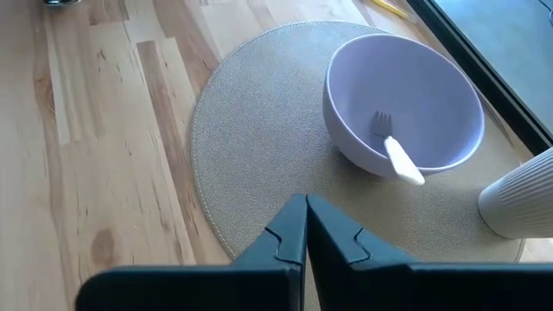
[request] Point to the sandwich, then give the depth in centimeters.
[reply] I don't see the sandwich anywhere in the frame.
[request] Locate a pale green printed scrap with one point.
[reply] I don't see a pale green printed scrap.
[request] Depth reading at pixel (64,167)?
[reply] Roughly 25.2 cm
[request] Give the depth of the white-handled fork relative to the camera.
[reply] Roughly 21.7 cm
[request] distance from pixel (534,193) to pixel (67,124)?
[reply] Roughly 42.6 cm
